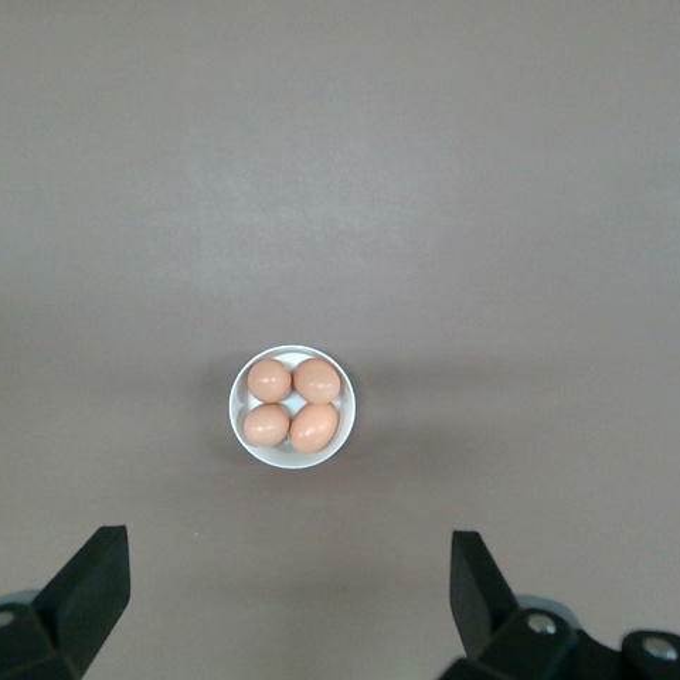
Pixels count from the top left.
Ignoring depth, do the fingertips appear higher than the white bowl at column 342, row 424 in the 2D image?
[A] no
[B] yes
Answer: A
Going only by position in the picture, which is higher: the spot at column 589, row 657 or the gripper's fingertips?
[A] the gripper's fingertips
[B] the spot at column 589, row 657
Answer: A
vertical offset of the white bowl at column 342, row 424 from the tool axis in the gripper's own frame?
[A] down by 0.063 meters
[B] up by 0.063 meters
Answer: A
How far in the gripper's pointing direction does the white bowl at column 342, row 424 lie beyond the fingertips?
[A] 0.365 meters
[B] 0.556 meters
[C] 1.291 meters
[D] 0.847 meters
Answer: A
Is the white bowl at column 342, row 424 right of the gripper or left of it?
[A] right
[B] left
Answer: A
